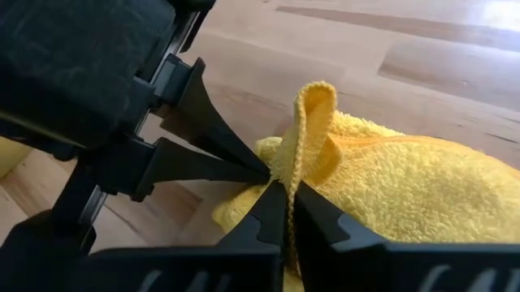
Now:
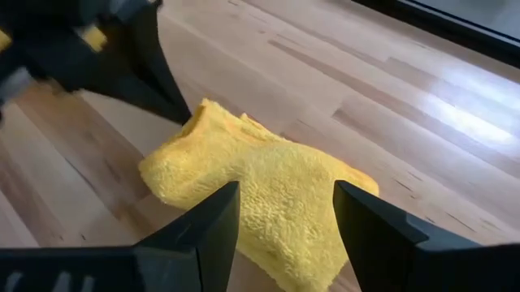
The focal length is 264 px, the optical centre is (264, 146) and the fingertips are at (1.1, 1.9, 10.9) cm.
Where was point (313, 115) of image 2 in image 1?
[352, 80]
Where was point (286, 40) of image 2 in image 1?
[296, 0]
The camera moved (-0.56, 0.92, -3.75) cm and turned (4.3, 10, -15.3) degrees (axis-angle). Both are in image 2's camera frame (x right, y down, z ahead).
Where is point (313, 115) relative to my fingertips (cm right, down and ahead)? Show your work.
Same point in image 1: (352, 80)
Lens distortion: small
With the camera's turn undone = (352, 80) rotated by (-4.3, -10, 15.3) degrees = (314, 121)
Disparity in y = 121 − 115 = 6 px, too small to triangulate
Estimated depth ≈ 24.2 cm
Right of the camera = (x − centre x) × depth / focal length = (313 − 264) × 24.2 / 264 = 4.5 cm
Down from the camera = (y − centre y) × depth / focal length = (115 − 146) × 24.2 / 264 = -2.8 cm
Offset = (right, down, depth) − fingertips = (4.5, -2.8, 24.2) − (1.1, 1.9, 10.9) = (3.4, -4.7, 13.3) cm
Between the fingers? no
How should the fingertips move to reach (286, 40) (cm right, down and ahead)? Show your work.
Same point in image 1: (296, 0)
Lens distortion: small
With the camera's turn undone = (296, 0) rotated by (-4.3, -10, 15.3) degrees = (283, 34)
Disparity in y = 34 − 40 = -6 px, too small to triangulate
Estimated depth ≈ 30.4 cm
Right of the camera ≈ 2.6 cm
Down from the camera ≈ -12.4 cm
Offset = (right, down, depth) − fingertips = (2.6, -12.4, 30.4) − (1.1, 1.9, 10.9) = (1.5, -14.3, 19.5) cm
Between the fingers? no
